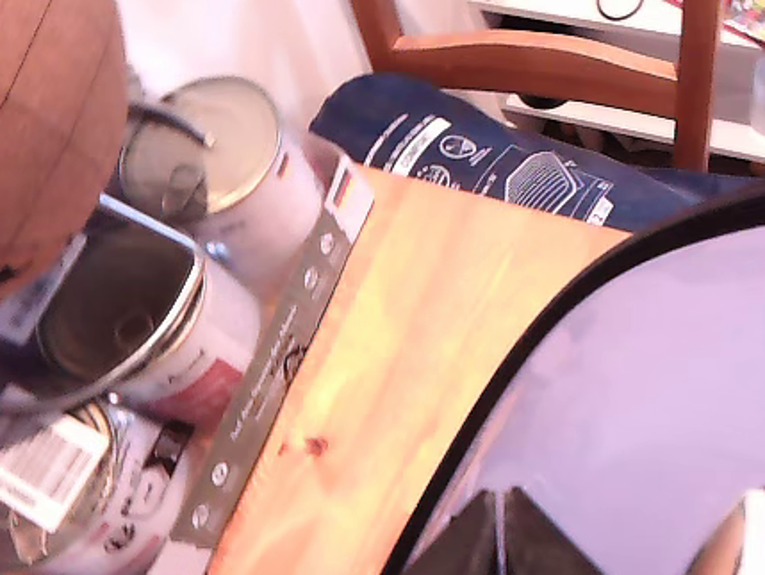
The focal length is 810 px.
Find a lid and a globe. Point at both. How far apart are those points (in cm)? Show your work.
Lid: at (180, 177), depth: about 45.5 cm
Globe: at (9, 74), depth: about 26.0 cm
Gap across the image: about 1.4 cm
Depth gap = 45.5 - 26.0 = 19.5 cm
Distance = sqrt(gap across the image^2 + depth gap^2) = sqrt(1.4^2 + 19.5^2) = 19.6 cm
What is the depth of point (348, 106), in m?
0.708
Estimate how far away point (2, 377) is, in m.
0.427
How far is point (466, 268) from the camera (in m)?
0.532
